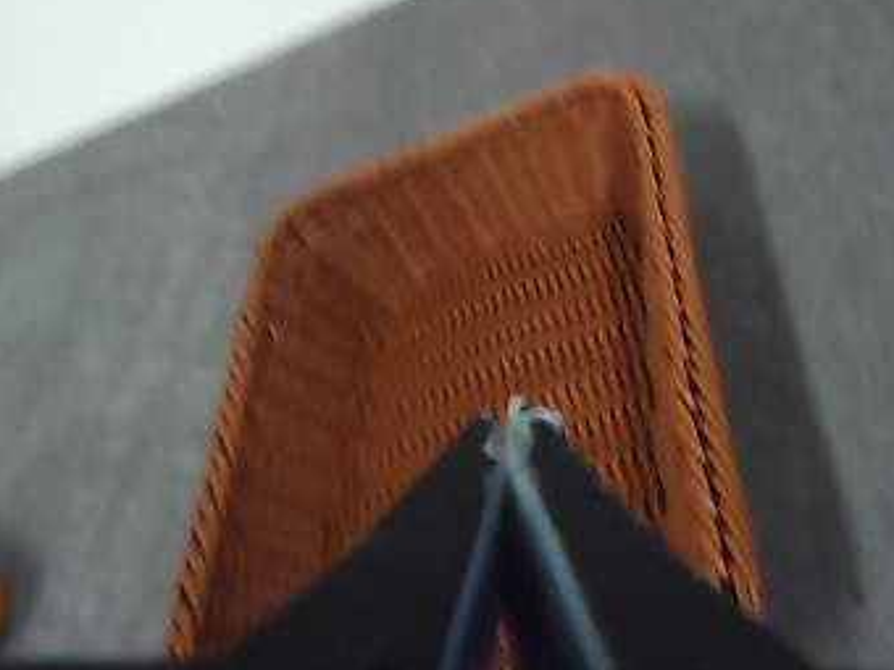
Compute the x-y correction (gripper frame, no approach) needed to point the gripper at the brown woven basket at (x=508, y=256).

left 4mm, down 135mm

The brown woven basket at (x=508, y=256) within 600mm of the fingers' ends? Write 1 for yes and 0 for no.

1

